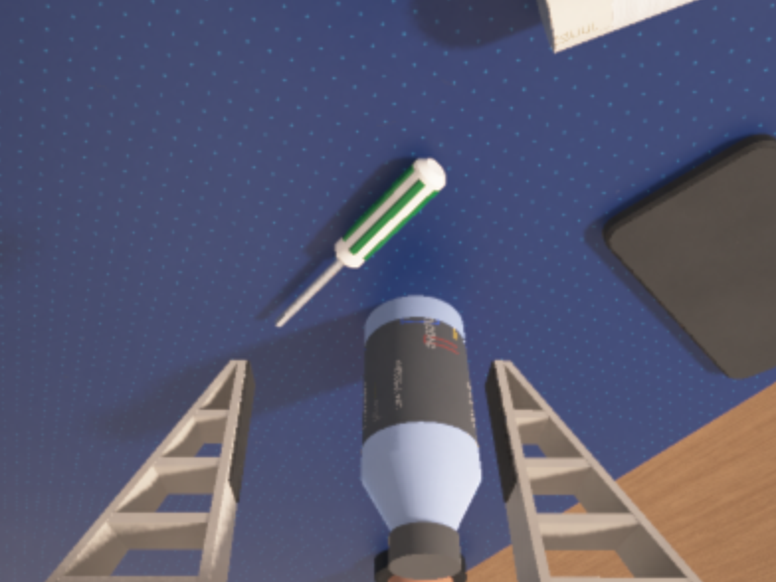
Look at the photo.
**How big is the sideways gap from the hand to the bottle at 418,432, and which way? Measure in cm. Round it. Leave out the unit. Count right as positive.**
2

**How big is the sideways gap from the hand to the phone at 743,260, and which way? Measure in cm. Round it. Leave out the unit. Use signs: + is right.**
18

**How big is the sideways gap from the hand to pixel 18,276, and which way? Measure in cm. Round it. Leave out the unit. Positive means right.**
-18

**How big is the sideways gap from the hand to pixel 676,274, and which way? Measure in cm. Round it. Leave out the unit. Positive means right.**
15

